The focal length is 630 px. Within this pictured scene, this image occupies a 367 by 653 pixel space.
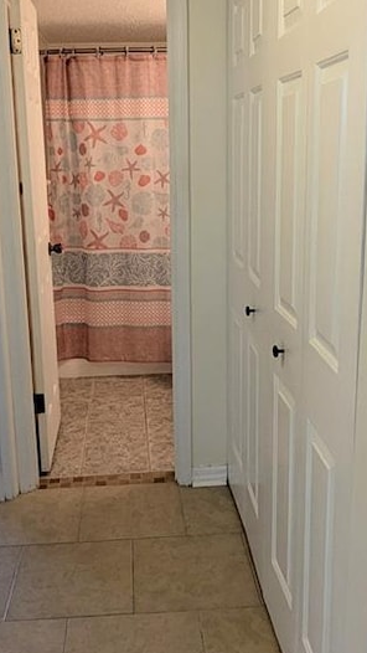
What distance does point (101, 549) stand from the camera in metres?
2.30

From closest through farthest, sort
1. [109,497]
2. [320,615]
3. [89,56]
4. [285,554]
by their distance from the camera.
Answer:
[320,615]
[285,554]
[109,497]
[89,56]

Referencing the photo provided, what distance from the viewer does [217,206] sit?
2.43m

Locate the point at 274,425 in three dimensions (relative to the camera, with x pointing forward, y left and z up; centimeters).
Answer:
(179, -25, -27)

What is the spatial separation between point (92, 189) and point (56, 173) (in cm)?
23

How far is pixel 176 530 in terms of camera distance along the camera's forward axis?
2.40 meters

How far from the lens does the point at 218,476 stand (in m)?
2.72

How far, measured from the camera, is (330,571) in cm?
135

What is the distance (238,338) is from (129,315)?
1.73 metres

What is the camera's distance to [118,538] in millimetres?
2360

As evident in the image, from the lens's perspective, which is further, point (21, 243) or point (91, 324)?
point (91, 324)

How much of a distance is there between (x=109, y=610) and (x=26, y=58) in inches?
78.7

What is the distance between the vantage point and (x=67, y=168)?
3687 millimetres

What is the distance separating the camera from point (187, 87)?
7.55 feet

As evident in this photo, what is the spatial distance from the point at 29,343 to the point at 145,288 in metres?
1.44

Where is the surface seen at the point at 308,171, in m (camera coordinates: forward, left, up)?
(1.35, -0.27, 0.34)

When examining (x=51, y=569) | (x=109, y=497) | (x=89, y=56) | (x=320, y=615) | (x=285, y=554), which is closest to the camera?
(x=320, y=615)

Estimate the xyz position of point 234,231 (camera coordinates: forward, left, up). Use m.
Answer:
(2.29, -0.19, 0.35)

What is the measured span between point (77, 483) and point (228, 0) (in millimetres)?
1998

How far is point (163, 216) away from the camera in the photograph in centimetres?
381

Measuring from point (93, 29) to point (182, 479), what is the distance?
2440 millimetres

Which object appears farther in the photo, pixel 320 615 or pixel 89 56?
pixel 89 56

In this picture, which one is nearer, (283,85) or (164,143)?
(283,85)
